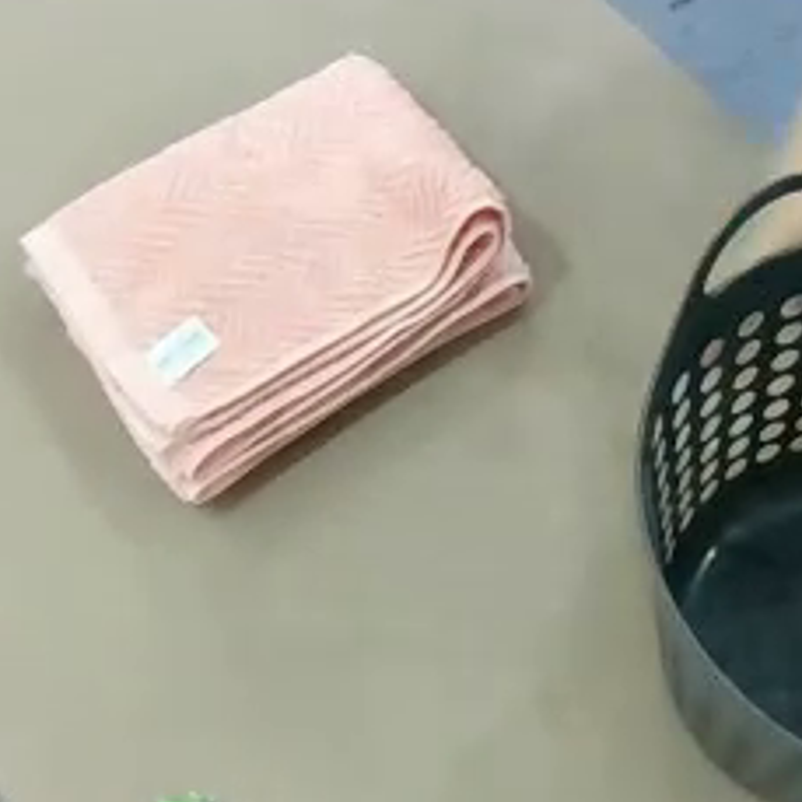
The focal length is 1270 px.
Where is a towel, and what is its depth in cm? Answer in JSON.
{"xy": [295, 250], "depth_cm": 69.4}
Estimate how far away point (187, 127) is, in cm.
79.4
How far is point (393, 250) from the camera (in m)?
0.695
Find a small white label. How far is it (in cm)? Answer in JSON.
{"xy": [187, 344], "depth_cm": 66.9}
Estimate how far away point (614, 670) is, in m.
0.655
